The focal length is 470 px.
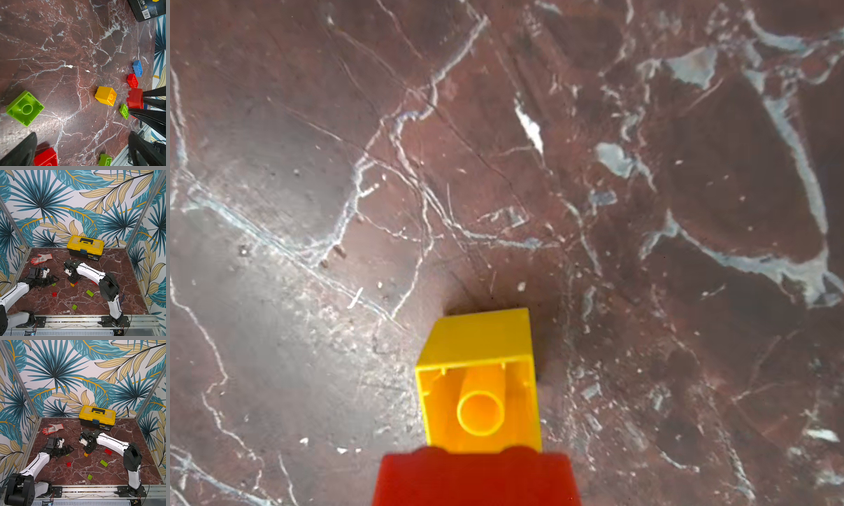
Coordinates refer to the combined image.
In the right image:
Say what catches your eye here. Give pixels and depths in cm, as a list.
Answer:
- yellow brick (480, 382): 12.8 cm

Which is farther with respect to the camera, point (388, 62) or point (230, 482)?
point (230, 482)

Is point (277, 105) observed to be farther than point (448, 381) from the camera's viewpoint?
Yes

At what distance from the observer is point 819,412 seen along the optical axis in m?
0.17

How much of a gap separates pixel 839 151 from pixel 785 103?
0.02 m

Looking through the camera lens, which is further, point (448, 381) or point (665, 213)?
point (665, 213)

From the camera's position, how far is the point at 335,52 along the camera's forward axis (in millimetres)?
149

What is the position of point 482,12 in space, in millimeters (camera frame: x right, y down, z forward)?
(-8, -65, 147)

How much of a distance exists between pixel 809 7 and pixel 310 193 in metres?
0.16

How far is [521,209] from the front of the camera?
0.16 m

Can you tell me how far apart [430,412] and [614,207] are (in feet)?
0.27

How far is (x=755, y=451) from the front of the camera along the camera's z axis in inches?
6.81

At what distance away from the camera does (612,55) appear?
0.490 ft

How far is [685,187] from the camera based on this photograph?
15.6 cm

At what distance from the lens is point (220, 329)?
16.6 cm

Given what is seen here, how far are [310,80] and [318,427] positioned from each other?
4.58 inches

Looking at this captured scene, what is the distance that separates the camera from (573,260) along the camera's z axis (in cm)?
16.1

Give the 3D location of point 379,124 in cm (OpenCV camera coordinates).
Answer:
(-4.1, -3.8, 15.3)
